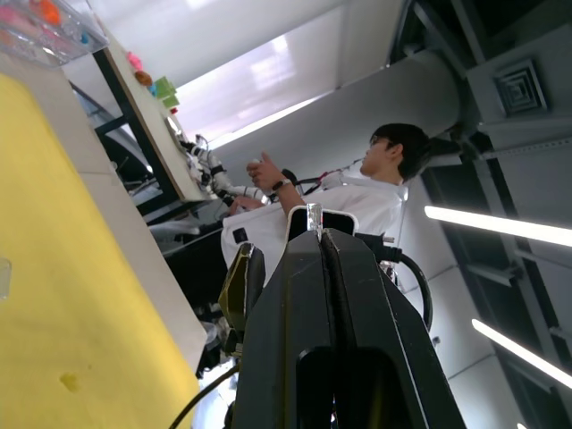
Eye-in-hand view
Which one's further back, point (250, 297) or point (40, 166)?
point (40, 166)

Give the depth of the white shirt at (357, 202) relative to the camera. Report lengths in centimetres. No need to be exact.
Approximately 114 cm.

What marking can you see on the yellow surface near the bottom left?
There is a small, darker yellow smudge on it.

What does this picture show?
It is a tilted view past a black gripper of a dark-haired person in a white top at a workbench, with a yellow surface to the left and bright strip lights overhead.

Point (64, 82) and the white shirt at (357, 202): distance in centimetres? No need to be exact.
My estimate is 84 cm.

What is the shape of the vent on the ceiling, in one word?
Square

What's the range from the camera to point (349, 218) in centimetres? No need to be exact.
Somewhere near 24 cm.

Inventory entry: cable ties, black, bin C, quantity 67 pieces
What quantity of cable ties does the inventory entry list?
67 pieces

